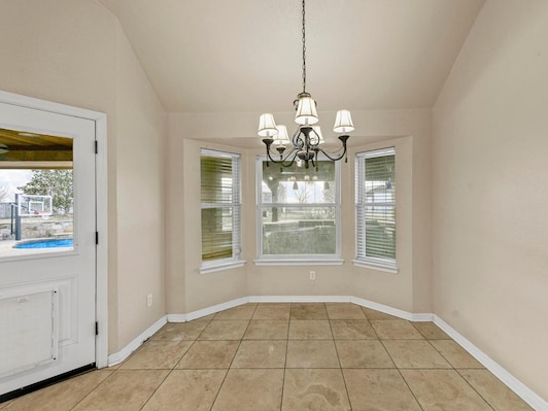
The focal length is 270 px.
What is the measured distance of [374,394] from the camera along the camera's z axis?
6.09 ft

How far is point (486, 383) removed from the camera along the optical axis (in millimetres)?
1887

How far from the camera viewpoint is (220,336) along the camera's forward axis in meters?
2.84

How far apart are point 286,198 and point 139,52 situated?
7.60 feet

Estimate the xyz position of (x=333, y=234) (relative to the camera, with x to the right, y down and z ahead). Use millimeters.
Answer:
(872, 419, 3771)

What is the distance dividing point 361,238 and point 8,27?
3810 millimetres

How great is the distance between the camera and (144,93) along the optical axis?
9.46 ft

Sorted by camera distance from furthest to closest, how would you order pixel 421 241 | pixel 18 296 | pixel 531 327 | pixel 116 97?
pixel 421 241 → pixel 116 97 → pixel 18 296 → pixel 531 327

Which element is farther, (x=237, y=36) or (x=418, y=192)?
(x=418, y=192)

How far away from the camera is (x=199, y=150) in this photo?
135 inches

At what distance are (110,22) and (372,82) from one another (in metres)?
2.50

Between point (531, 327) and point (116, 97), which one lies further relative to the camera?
point (116, 97)

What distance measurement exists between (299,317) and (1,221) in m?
2.80

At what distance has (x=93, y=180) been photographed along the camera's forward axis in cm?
236

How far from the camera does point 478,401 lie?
5.65 feet

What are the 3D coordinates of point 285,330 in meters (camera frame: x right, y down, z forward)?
(0.15, 1.36, 2.89)

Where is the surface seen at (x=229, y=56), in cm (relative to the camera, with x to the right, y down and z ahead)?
(-42, -147, 270)

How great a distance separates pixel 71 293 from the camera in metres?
2.28

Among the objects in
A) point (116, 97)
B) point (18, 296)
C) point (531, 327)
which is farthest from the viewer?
point (116, 97)

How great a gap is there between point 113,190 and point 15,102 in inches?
32.7

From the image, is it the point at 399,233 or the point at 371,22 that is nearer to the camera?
the point at 371,22

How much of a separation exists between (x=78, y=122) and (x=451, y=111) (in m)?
3.42

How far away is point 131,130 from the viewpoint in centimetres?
266
